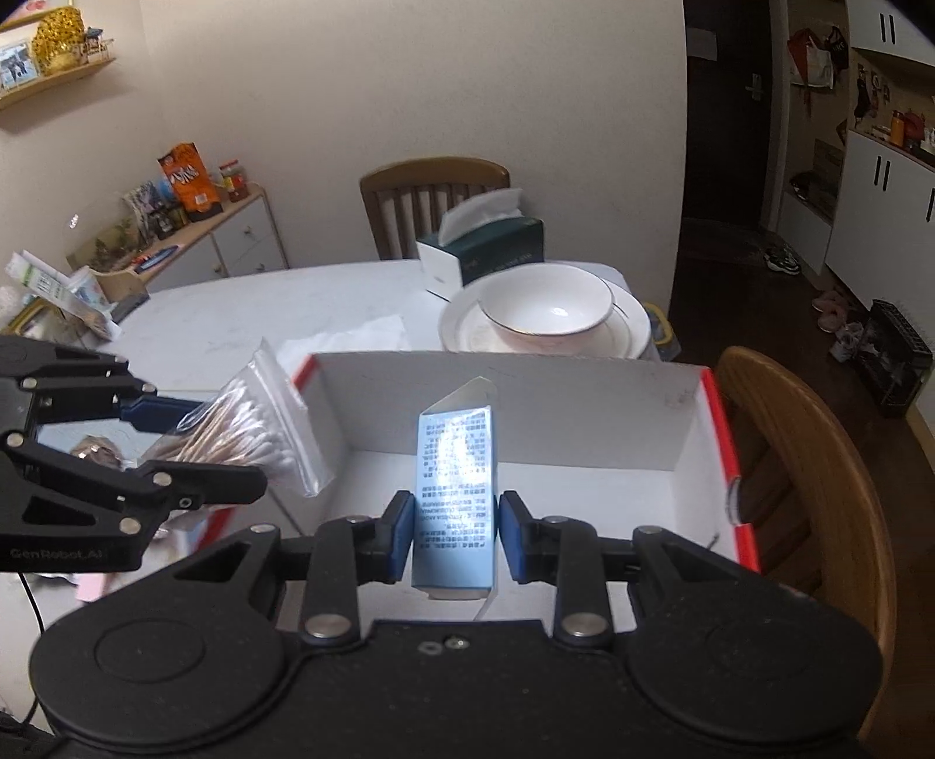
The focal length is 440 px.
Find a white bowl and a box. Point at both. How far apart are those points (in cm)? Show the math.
White bowl: at (540, 301), depth ≈ 39.6 cm
Box: at (504, 243), depth ≈ 51.0 cm
Gap in the image plane ≈ 10.2 cm
Depth gap = 51.0 - 39.6 = 11.4 cm
Distance = √(gap in the image plane² + depth gap²) = √(10.2² + 11.4²) = 15.3 cm
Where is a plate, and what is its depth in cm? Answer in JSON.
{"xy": [466, 330], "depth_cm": 42.6}
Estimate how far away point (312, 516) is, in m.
0.31
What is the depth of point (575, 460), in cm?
33.0
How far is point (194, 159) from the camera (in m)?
0.95
